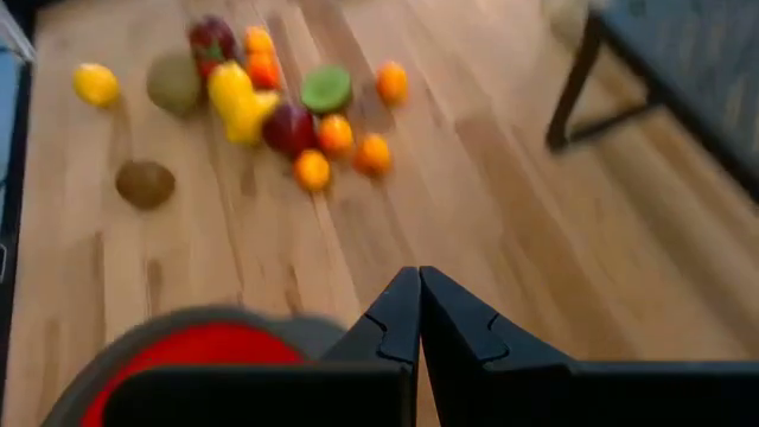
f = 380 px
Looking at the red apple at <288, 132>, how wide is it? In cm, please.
around 4.5 centimeters
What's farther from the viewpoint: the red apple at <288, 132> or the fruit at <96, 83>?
the fruit
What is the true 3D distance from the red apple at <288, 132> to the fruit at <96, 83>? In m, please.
around 0.263 meters
